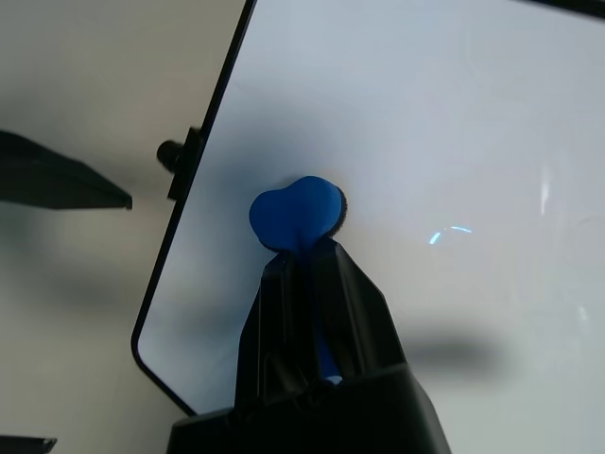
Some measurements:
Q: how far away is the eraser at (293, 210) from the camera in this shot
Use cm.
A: About 13.5 centimetres.
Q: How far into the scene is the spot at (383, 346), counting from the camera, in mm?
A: Roughly 81 millimetres from the viewpoint.
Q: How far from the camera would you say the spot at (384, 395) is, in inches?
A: About 2.5 inches.
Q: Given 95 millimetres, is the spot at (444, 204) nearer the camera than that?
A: No.
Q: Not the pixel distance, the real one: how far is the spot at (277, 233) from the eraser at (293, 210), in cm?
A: It comes to 1.0 centimetres.
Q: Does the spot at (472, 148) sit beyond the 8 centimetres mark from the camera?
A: Yes.
